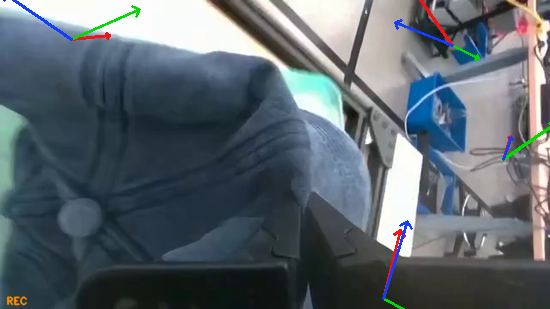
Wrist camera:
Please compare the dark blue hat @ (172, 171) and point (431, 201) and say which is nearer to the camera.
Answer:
the dark blue hat @ (172, 171)
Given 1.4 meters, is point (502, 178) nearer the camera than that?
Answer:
no
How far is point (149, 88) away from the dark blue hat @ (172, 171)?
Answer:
0.040 meters
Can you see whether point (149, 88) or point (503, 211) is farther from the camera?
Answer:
point (503, 211)
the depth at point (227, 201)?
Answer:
0.128 meters
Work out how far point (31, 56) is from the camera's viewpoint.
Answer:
0.108 meters
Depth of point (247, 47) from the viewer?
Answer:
0.278 meters
